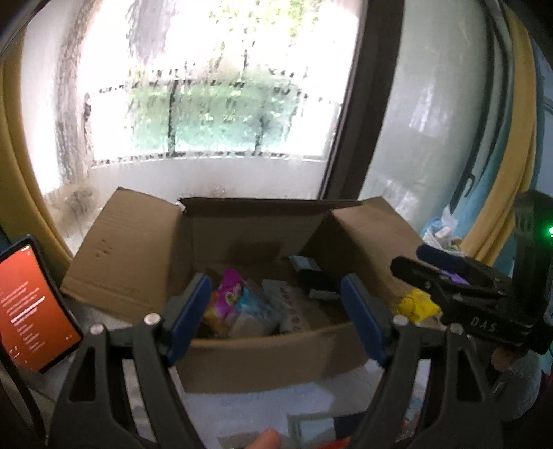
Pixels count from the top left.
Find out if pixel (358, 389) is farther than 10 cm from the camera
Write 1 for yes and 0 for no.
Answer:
1
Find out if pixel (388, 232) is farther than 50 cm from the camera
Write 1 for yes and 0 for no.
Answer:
0
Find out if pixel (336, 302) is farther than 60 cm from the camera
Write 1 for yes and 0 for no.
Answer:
0
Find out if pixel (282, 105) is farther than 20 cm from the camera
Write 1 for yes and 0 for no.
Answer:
1
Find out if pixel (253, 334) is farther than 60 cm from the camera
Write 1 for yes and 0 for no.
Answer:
0
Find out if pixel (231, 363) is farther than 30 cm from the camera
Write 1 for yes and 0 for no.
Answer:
0
